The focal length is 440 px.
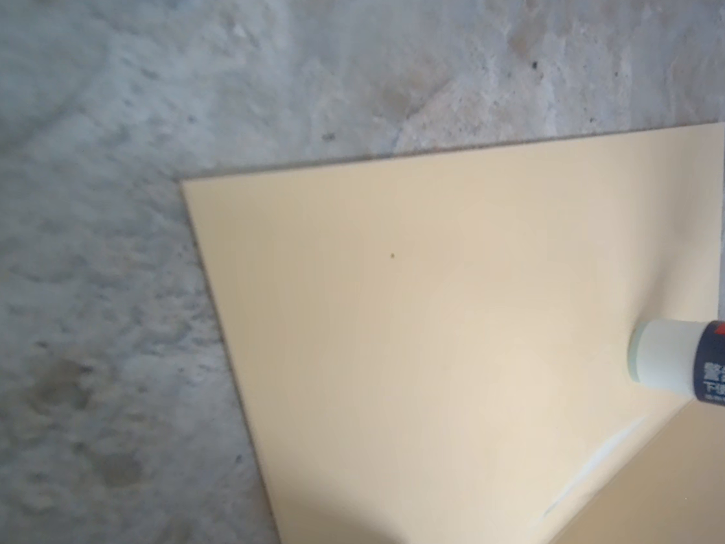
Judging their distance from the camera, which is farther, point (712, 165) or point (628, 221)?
point (712, 165)

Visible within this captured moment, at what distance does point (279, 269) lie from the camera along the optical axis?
3.00 inches

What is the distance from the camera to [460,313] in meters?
0.099

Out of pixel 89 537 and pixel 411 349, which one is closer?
pixel 89 537

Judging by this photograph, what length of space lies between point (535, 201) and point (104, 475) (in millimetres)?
106

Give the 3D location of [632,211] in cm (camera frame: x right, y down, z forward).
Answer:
(9.1, -1.8, 14.2)

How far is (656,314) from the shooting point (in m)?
0.155

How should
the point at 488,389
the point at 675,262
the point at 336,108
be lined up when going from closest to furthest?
the point at 336,108 → the point at 488,389 → the point at 675,262

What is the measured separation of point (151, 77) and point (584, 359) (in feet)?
0.410

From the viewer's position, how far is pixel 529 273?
0.368ft

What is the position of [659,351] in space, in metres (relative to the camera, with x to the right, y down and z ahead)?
(0.100, 0.025, 0.134)

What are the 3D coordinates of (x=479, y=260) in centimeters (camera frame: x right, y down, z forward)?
(2.8, -0.2, 10.2)

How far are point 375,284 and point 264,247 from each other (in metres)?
0.023

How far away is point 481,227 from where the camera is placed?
102 millimetres

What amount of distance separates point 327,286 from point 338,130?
26 mm

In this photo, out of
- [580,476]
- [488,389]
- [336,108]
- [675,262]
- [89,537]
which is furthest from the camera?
[675,262]

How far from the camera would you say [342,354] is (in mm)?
82

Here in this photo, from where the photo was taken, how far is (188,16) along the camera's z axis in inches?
2.78

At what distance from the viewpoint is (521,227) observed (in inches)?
4.34

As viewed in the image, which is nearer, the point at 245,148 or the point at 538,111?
the point at 245,148

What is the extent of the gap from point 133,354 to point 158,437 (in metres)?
0.012

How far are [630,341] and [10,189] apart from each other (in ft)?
0.538

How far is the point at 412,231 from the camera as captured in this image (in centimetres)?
9.2
